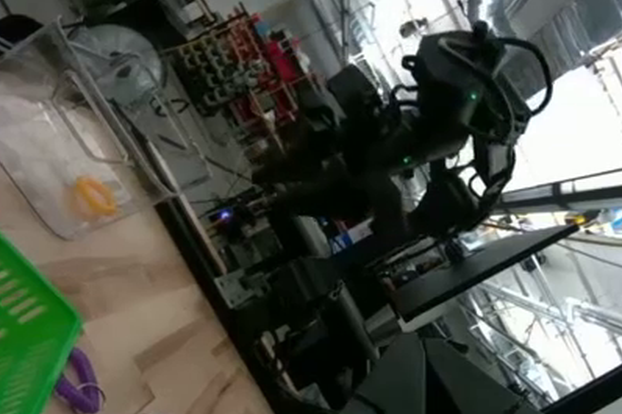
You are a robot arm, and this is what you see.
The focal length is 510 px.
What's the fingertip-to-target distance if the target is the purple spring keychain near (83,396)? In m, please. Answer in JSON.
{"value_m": 0.361}

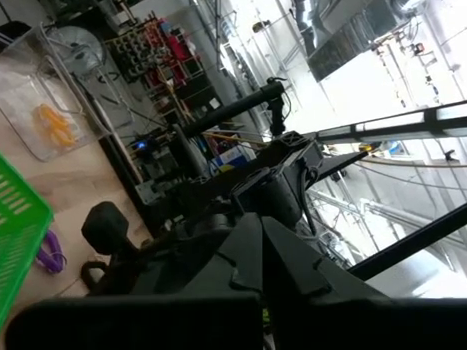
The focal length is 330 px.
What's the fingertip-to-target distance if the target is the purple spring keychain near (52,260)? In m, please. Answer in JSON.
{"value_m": 0.358}

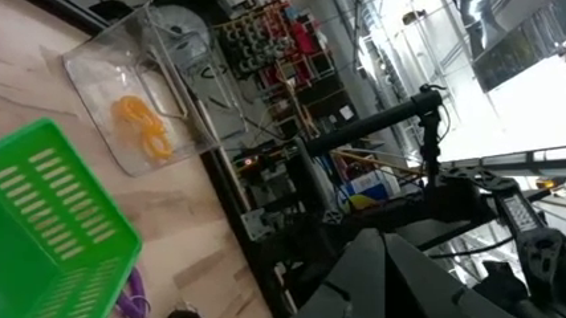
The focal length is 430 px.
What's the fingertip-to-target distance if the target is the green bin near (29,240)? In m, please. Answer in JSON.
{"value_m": 0.316}

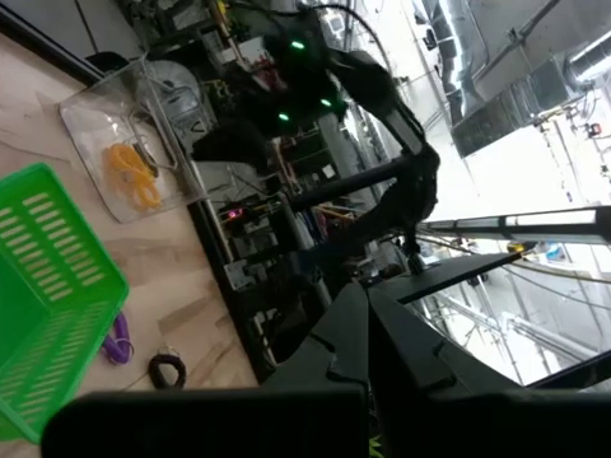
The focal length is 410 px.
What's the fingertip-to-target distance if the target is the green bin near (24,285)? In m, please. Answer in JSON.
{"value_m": 0.318}

